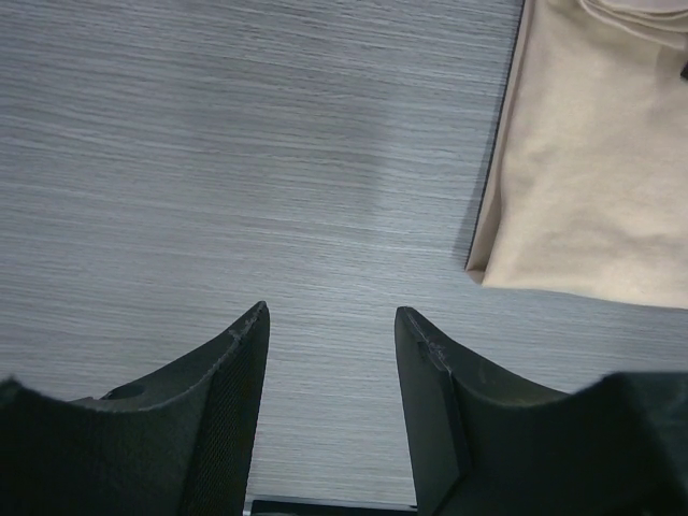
From the viewpoint of this photo, point [220, 124] is 0.242 metres away.
Point [400, 91] is at a depth of 0.239 metres.
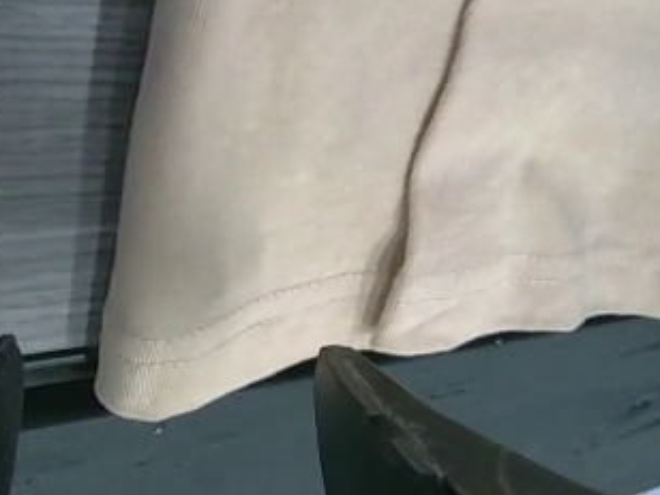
From the viewpoint of this photo, point [185, 67] is 0.138 metres away.
Point [483, 181] is at a depth of 0.201 metres.
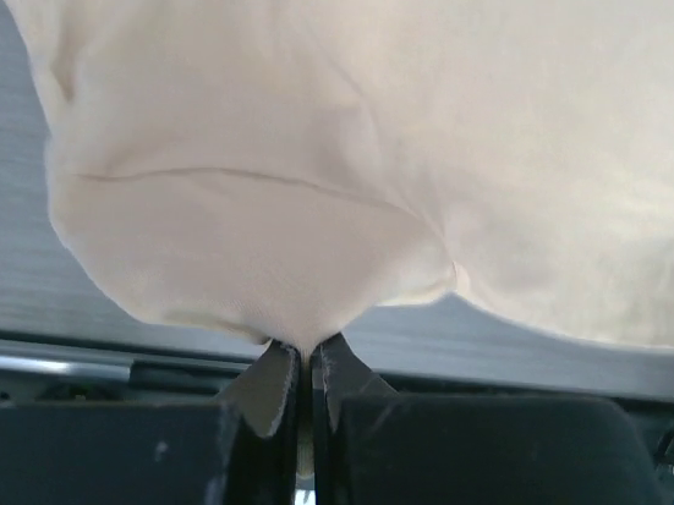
From the viewpoint of this photo, point [157, 116] is 0.275 metres away.
Point [393, 409] is at a depth of 0.036 metres.
